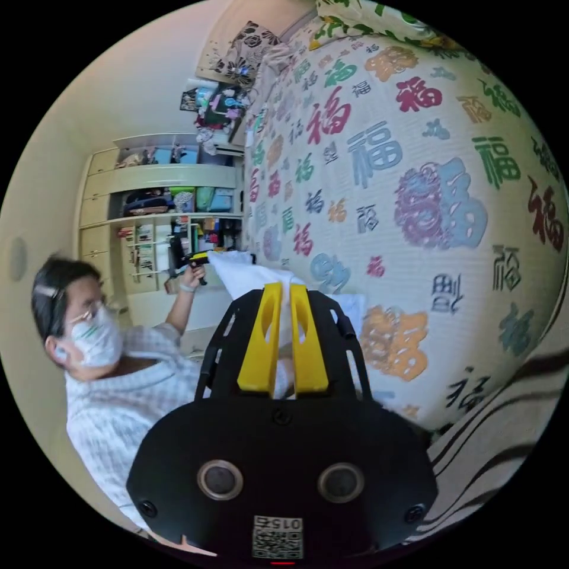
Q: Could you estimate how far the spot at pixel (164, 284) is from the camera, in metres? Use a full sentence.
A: By my estimate, the spot at pixel (164, 284) is 2.07 meters from the camera.
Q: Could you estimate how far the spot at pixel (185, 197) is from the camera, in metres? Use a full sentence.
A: By my estimate, the spot at pixel (185, 197) is 2.04 meters from the camera.
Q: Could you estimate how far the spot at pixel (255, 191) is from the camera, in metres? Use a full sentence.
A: By my estimate, the spot at pixel (255, 191) is 0.87 meters from the camera.
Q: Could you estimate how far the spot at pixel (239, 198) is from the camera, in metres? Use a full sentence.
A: By my estimate, the spot at pixel (239, 198) is 2.46 meters from the camera.
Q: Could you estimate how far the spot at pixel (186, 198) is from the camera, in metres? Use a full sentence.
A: By my estimate, the spot at pixel (186, 198) is 2.06 meters from the camera.
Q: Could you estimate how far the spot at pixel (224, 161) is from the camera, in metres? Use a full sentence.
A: By my estimate, the spot at pixel (224, 161) is 2.26 meters from the camera.
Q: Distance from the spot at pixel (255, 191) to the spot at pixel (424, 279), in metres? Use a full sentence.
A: The distance of the spot at pixel (424, 279) from the spot at pixel (255, 191) is about 0.94 meters.
